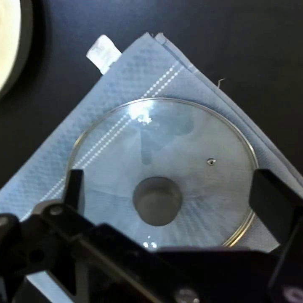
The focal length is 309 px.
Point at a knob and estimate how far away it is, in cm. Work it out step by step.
Position in the image: (157, 201)
Opposite edges: (132, 201), (182, 201)
Apparent span = 182 - 132 = 50 px
Actual span ≈ 6.8 cm
Distance = focal length * actual span / apparent span = 309 * 6.8 / 50 = 42.0 cm
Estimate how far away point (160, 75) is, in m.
0.381
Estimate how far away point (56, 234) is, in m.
0.107
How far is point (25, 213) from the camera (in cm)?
48.0
